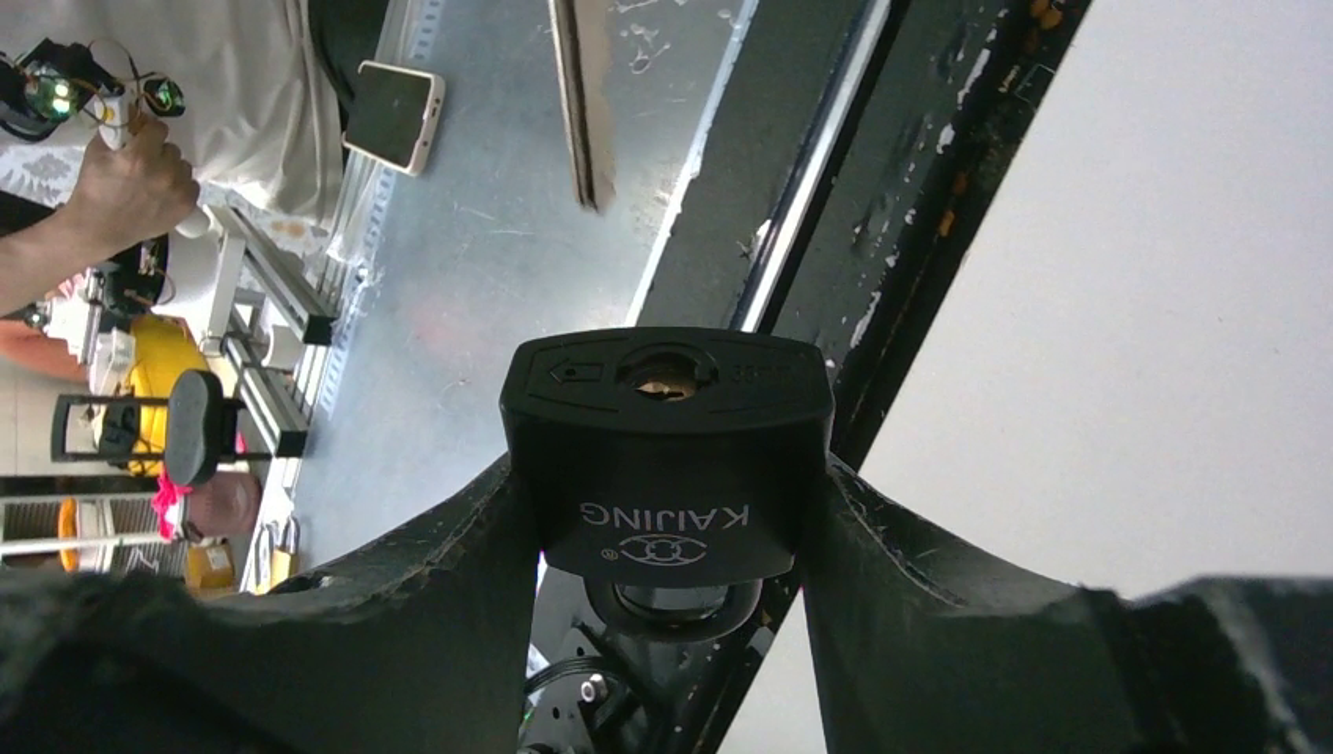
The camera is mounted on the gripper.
A robot ignoring depth compares the image sizes of the padlock @ column 668, row 420 and the phone @ column 400, row 93. Would it overestimate or underestimate the true size of the phone @ column 400, row 93 relative to the padlock @ column 668, row 420?
Underestimate.
If the box drawn around the phone @ column 400, row 93 is expanded until it covers the padlock @ column 668, row 420 too, which vertical edge of the box stays where it was, the right or left one?
Left.
A scan reads the image's pixels row by row starting from the bottom. Which does it reach first, the padlock @ column 668, row 420 or the phone @ column 400, row 93?
The padlock.
If the padlock @ column 668, row 420 drifted to the right in the image, would it gain clearance from the phone @ column 400, row 93?
Yes.
If the arm drove the camera straight at either of the phone @ column 400, row 93 or the padlock @ column 668, row 420 at the same speed, which would leave less time to stop before impact?
The padlock.
